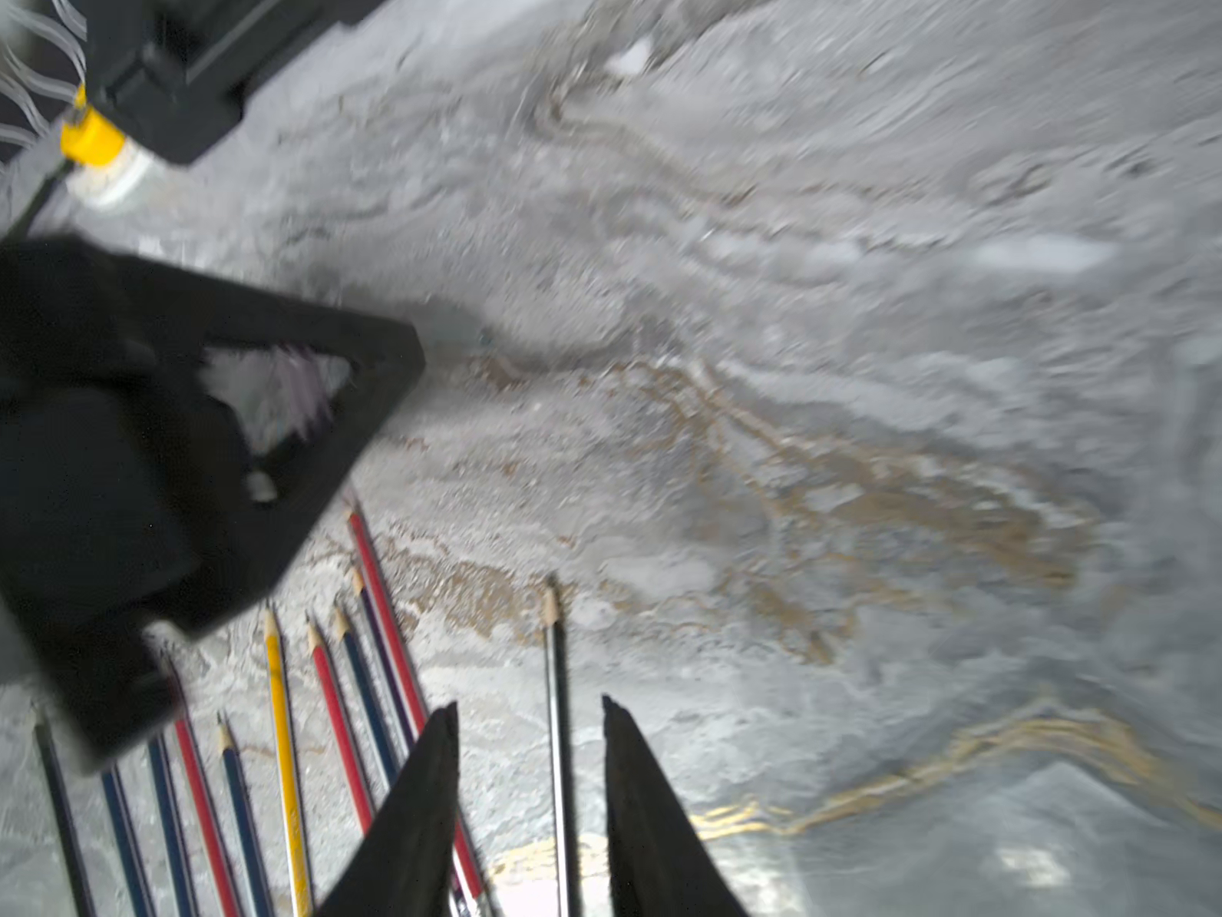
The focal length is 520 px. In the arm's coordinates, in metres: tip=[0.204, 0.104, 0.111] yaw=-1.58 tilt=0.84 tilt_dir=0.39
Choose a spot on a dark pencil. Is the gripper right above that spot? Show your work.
Dark pencil: pixel (76, 880)
Spot straight below the gripper: (653, 678)
Error right in the image ~ -0.316 m
Error up in the image ~ -0.111 m
Image right, in the arm's axes = (cos(yaw), sin(yaw)) = (cos(-1.58), sin(-1.58)) = (-0.009, -1.000)
Image up, in the arm's axes = (-sin(yaw), cos(yaw)) = (1.000, -0.009)
Move = error right * image right + error up * image up = -0.316 * (-0.009, -1.000) + (-0.111) * (1.000, -0.009) = (-0.108, 0.317) m
Goal = tip + move = (0.204, 0.104) + (-0.108, 0.317) = (0.096, 0.421) m
Distance to move = sqrt((-0.108)**2 + 0.317**2) = 0.335 m
Lined up (within 0.02 m)? 0.335 >= 0.02, so no
